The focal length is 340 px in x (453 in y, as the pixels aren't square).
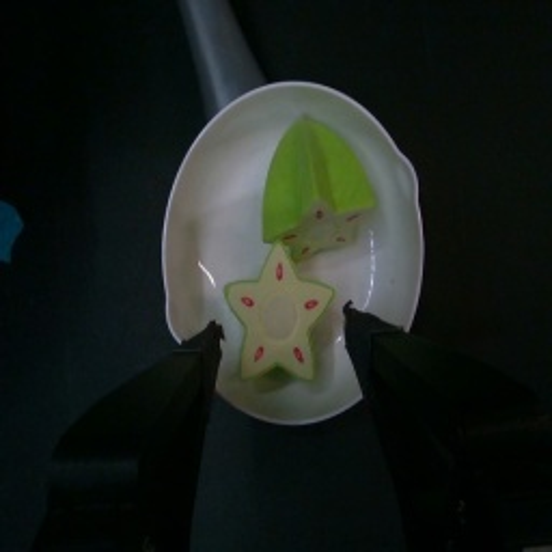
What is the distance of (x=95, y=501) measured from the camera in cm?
6.9

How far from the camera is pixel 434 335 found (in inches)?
6.64
